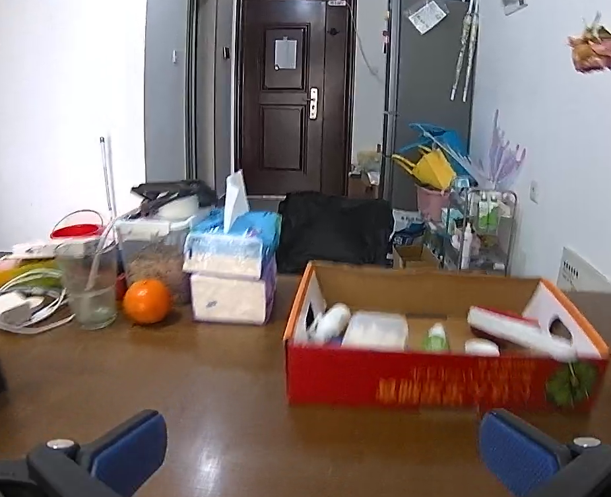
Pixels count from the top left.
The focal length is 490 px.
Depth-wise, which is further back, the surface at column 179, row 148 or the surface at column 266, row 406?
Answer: surface at column 179, row 148
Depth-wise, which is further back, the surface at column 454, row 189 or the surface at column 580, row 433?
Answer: surface at column 454, row 189
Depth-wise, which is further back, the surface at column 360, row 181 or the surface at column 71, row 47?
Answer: surface at column 360, row 181
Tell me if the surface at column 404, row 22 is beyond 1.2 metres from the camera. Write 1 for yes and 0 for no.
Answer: 1
